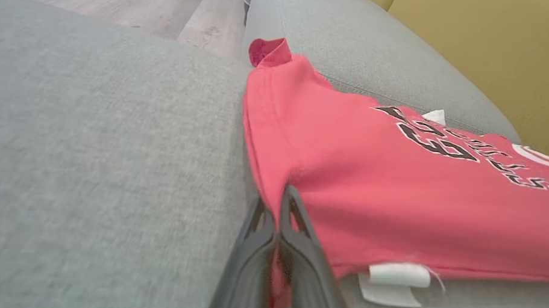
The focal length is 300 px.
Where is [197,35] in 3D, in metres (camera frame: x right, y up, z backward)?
(-0.322, 0.498, -1.272)

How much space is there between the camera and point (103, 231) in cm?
10.2

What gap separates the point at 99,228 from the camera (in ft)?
0.335

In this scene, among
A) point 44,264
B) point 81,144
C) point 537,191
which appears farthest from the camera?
point 537,191

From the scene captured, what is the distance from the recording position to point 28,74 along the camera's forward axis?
6.09 inches

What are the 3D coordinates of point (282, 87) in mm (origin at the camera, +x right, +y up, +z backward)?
(5, 40, -184)

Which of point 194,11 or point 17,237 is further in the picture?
point 194,11

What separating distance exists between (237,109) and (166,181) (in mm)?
82

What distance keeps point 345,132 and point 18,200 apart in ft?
0.467

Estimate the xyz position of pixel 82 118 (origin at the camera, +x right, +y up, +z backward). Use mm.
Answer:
(-92, 17, -141)

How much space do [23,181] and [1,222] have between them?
19mm

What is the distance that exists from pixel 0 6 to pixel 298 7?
57.3 cm

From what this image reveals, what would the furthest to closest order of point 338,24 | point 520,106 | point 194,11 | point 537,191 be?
point 194,11 → point 520,106 → point 338,24 → point 537,191

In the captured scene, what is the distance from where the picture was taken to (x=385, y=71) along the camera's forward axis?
51.5 centimetres

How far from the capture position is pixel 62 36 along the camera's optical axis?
20.3cm

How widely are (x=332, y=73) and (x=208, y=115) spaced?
337 millimetres

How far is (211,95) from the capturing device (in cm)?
19.9

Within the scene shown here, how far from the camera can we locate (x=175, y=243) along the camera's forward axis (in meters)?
0.107

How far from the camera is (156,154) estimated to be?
13.8cm

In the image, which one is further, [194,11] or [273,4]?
[194,11]

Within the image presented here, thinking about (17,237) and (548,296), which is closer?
(17,237)

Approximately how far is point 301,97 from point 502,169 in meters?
0.145

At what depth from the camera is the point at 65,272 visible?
0.288 ft
